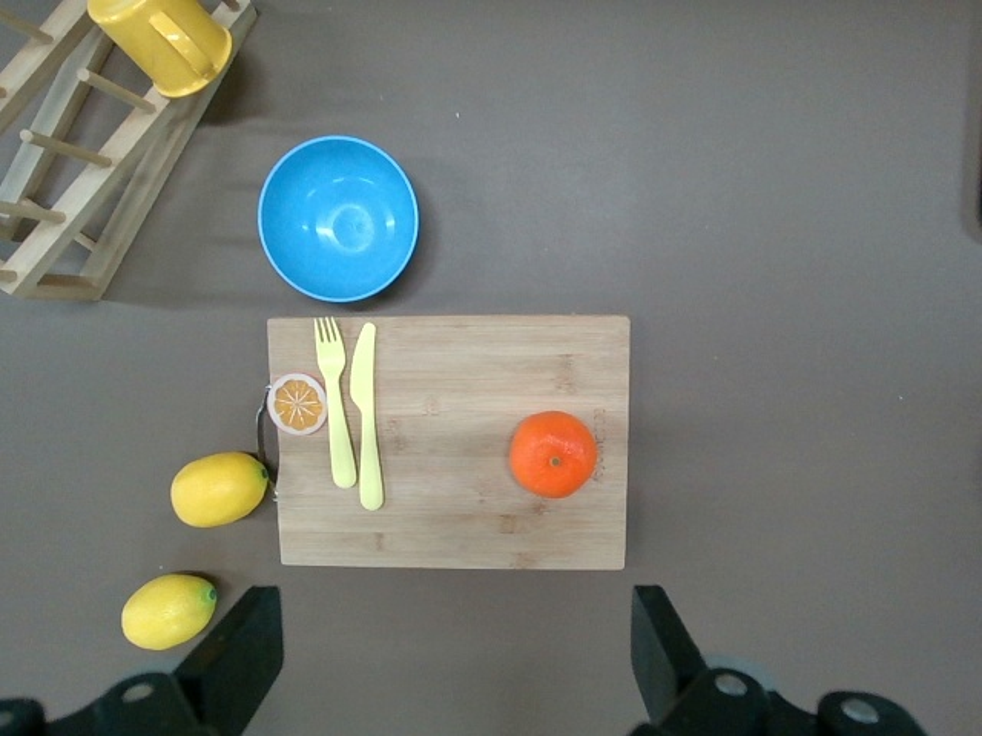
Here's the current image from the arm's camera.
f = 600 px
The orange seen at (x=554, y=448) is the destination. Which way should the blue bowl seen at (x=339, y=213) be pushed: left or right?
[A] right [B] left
[A] right
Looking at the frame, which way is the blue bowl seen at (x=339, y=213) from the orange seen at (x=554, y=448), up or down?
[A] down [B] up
[B] up
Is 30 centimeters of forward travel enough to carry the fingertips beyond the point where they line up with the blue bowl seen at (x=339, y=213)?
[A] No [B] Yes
[A] No
